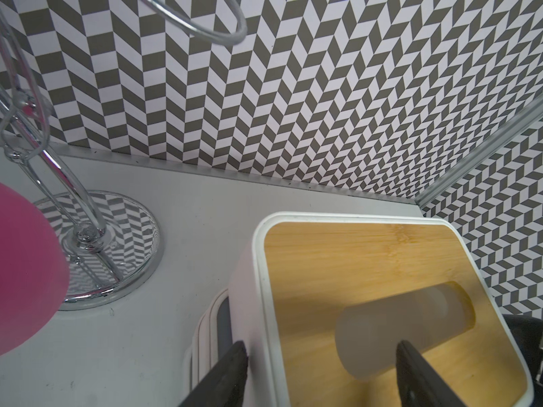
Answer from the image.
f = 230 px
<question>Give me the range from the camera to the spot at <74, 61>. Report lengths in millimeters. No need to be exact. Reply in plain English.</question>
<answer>The camera sees the spot at <74, 61> at a depth of 327 mm.</answer>
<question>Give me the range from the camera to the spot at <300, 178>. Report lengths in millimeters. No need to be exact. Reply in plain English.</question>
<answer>The camera sees the spot at <300, 178> at a depth of 552 mm.</answer>
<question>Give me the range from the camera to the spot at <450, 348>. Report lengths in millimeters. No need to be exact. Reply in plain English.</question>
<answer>The camera sees the spot at <450, 348> at a depth of 124 mm.</answer>
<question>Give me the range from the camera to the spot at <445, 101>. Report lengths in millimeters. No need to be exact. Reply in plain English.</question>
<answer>The camera sees the spot at <445, 101> at a depth of 435 mm.</answer>
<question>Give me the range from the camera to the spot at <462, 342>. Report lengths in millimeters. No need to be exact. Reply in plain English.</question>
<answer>The camera sees the spot at <462, 342> at a depth of 127 mm.</answer>
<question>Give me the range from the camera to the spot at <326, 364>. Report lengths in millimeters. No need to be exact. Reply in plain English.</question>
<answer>The camera sees the spot at <326, 364> at a depth of 98 mm.</answer>
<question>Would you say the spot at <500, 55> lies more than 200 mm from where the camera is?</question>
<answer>yes</answer>
